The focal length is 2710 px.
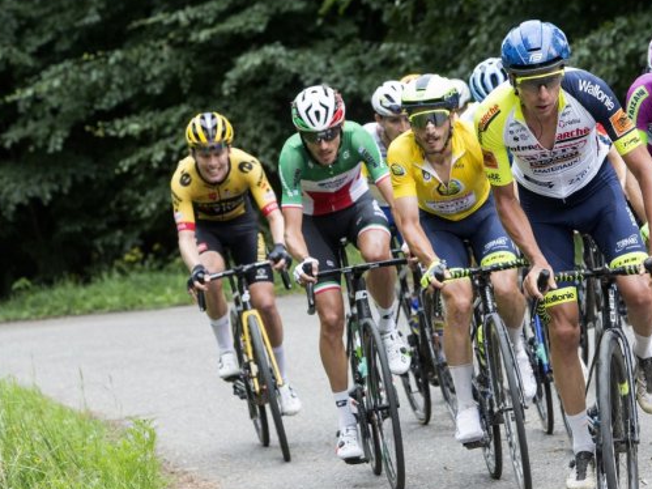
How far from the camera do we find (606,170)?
13.1m

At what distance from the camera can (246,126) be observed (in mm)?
41241

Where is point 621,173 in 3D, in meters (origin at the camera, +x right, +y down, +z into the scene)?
(1.68, -0.41, 15.43)

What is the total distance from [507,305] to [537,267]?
3242mm

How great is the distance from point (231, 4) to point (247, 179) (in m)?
24.6

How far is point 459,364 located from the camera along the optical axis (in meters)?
13.9

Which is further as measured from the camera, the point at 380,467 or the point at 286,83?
the point at 286,83

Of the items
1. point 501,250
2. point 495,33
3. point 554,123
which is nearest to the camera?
point 554,123

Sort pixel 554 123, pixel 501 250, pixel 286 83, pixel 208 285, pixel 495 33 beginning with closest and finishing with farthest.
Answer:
pixel 554 123 → pixel 501 250 → pixel 208 285 → pixel 495 33 → pixel 286 83

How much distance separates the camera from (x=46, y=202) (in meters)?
45.2

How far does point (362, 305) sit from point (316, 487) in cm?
103

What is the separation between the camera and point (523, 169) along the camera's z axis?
509 inches

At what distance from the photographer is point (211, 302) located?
1832 centimetres

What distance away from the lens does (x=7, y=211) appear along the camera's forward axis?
45672 mm

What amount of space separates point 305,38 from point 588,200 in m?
30.7

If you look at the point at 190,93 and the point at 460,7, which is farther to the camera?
the point at 190,93

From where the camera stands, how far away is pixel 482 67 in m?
16.8

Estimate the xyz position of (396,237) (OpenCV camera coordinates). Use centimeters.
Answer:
(49, -5, 1873)

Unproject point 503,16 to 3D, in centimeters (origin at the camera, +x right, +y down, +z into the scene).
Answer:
(220, -283, 3356)

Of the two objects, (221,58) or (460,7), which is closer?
(460,7)

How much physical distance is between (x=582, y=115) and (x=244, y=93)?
29766 mm

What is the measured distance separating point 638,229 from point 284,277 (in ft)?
10.3

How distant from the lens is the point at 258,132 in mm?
40989
